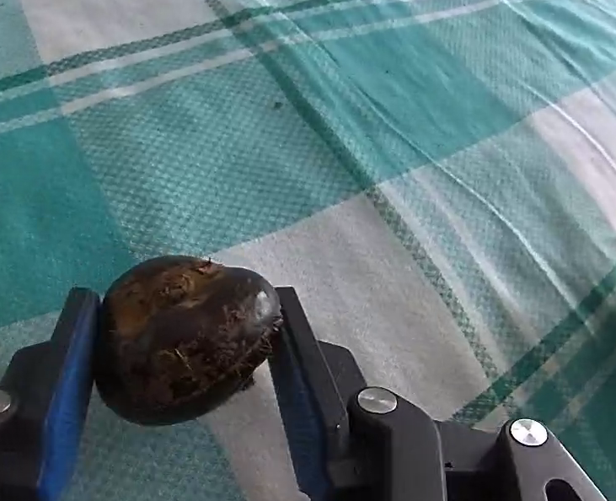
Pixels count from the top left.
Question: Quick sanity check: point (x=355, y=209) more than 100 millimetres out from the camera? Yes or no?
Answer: Yes.

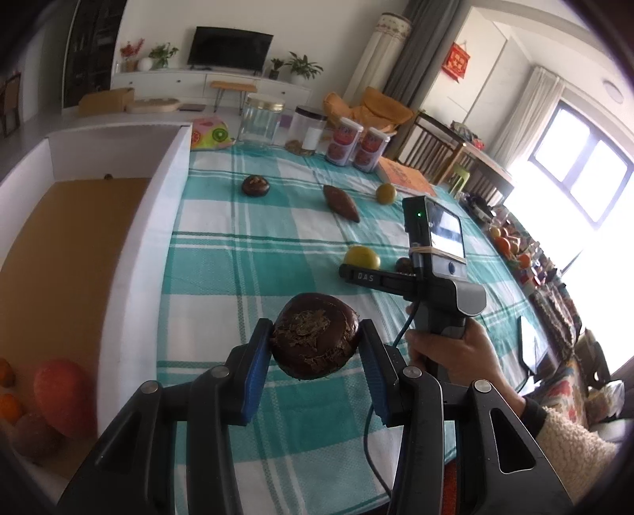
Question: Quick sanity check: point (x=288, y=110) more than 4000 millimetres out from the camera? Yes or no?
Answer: No.

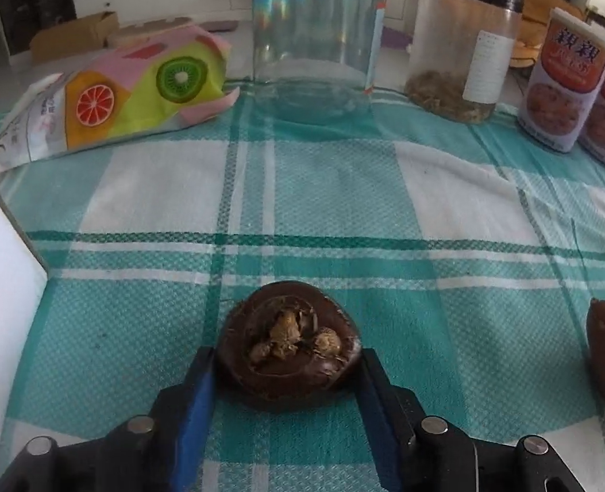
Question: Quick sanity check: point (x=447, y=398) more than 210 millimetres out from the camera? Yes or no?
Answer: No.

